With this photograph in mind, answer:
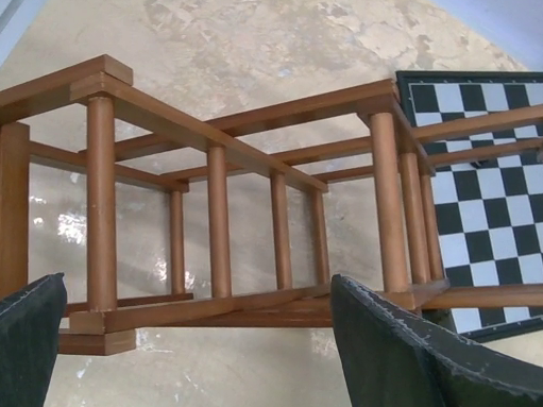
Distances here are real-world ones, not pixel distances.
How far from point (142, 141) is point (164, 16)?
23.0 centimetres

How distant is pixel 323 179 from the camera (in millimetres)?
492

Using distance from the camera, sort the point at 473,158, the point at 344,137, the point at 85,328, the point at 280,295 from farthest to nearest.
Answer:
1. the point at 344,137
2. the point at 473,158
3. the point at 280,295
4. the point at 85,328

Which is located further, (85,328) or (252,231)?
(252,231)

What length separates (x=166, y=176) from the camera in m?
0.416

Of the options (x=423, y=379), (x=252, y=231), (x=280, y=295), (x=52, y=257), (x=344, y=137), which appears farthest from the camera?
(x=344, y=137)

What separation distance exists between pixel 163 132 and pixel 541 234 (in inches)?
20.25

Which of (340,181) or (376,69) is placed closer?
(340,181)

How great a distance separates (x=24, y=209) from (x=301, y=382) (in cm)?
32.3

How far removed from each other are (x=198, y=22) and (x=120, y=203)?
21.4cm

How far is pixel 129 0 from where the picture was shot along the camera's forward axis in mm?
460

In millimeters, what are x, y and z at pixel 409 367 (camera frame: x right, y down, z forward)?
(26, 31, 90)

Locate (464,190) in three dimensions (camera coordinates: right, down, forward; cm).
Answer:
(22.1, -1.5, 55.2)

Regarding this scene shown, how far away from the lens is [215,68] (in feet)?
1.584

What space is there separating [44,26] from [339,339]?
432 millimetres

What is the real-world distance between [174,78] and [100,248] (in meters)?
0.318

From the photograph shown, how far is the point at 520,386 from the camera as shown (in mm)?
65

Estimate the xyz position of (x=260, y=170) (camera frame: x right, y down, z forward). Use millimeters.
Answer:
(-9, -26, 358)

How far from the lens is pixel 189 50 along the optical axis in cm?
47.6

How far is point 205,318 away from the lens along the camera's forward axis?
25.3 cm

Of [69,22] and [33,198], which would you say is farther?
[69,22]

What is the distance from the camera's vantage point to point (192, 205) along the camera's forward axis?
450mm

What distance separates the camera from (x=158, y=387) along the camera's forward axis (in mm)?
407
